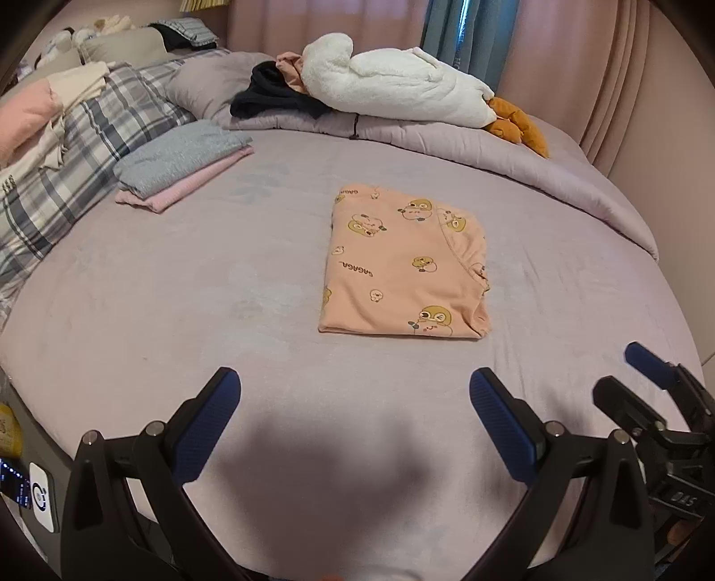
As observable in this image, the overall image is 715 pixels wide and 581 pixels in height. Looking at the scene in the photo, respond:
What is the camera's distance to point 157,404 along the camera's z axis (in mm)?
175

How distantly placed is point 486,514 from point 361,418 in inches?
5.30

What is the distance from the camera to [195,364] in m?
0.206

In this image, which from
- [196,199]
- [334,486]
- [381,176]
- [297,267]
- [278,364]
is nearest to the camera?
[334,486]

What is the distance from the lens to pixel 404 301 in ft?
0.847

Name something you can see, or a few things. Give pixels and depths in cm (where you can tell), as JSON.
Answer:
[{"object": "plaid blanket", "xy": [67, 179]}, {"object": "lilac bed", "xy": [179, 291], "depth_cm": 25.2}, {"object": "small peach garment", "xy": [405, 264], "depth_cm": 28.1}, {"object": "white plush", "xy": [393, 85], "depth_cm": 44.6}, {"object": "orange toy", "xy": [519, 125], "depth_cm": 61.6}]

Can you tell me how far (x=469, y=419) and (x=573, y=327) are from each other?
215 millimetres

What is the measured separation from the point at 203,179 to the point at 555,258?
1.992 feet

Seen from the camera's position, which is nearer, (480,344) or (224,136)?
(480,344)

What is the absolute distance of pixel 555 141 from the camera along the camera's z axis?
0.797m

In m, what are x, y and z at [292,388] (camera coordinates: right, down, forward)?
(-0.053, 0.074, 0.209)

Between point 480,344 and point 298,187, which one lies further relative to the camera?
point 298,187

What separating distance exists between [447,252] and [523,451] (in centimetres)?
25.3

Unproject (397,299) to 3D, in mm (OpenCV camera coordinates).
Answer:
(36, 3, 259)

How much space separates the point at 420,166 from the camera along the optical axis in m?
0.515

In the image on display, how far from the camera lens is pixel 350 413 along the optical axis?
20.1 centimetres

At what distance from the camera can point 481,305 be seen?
261 millimetres

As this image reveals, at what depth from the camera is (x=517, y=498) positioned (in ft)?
0.513
